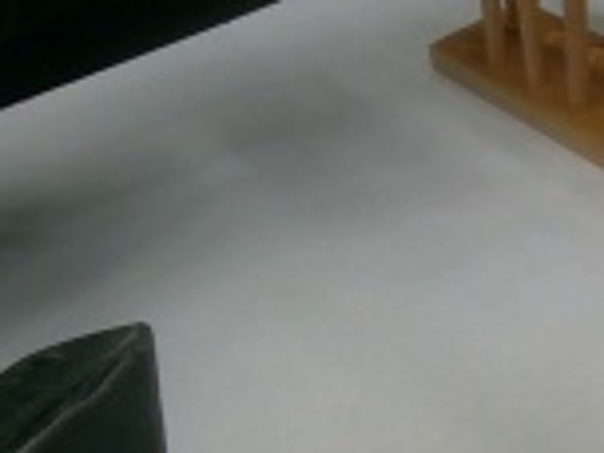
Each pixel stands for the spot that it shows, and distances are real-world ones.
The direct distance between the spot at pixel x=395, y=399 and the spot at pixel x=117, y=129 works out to 26 cm.
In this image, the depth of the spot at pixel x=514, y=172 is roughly 39 cm.
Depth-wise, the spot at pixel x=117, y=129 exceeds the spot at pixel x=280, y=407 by 18 cm.
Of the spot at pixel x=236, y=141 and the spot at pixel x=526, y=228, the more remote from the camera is the spot at pixel x=236, y=141.
